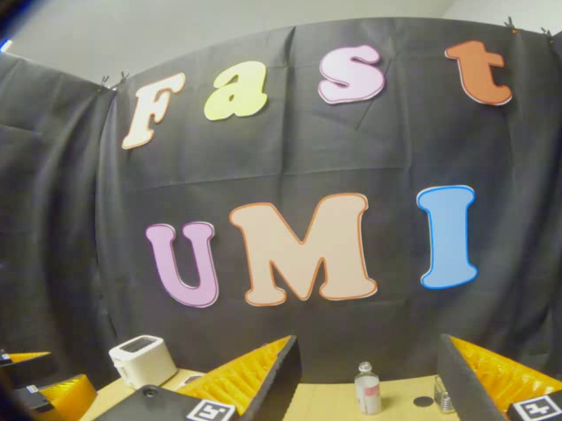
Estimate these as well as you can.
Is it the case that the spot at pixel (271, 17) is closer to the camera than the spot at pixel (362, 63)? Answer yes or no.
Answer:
no
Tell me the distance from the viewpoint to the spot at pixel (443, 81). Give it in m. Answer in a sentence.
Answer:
I'd estimate 0.611 meters.
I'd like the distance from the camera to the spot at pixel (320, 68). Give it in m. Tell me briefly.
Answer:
Roughly 0.728 meters.
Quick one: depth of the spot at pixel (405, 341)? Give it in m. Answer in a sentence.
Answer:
The camera is 0.652 meters from the spot at pixel (405, 341).
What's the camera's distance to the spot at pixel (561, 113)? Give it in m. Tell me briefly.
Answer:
0.474 meters.
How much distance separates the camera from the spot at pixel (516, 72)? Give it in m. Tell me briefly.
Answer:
0.533 meters, roughly.
